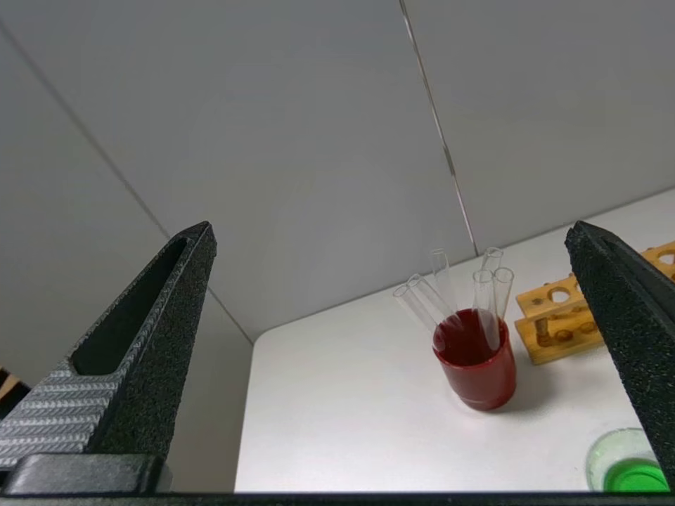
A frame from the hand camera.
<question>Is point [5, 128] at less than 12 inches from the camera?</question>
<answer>no</answer>
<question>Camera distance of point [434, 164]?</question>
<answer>601 millimeters</answer>
